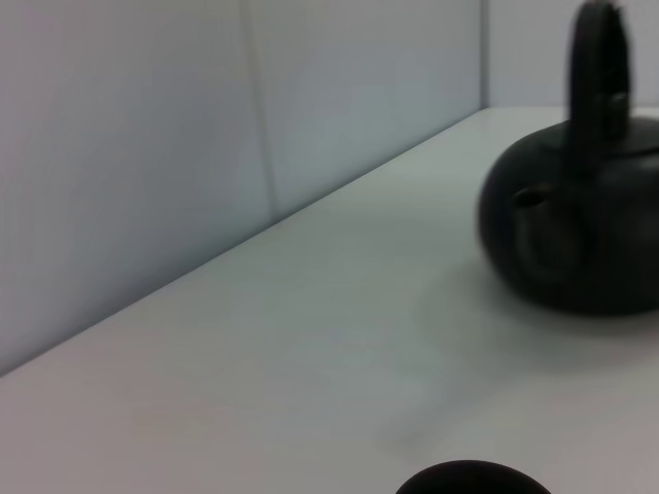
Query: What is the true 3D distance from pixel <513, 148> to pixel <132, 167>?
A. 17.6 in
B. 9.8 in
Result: B
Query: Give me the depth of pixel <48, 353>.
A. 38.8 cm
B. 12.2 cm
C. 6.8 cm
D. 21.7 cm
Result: A
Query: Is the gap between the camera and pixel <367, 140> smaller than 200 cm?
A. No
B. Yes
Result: B
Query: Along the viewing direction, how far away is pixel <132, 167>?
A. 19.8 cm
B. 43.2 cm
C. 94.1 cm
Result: B
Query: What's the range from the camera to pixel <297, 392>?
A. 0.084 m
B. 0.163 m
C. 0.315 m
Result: C
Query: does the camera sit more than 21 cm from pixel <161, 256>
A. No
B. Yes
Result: B
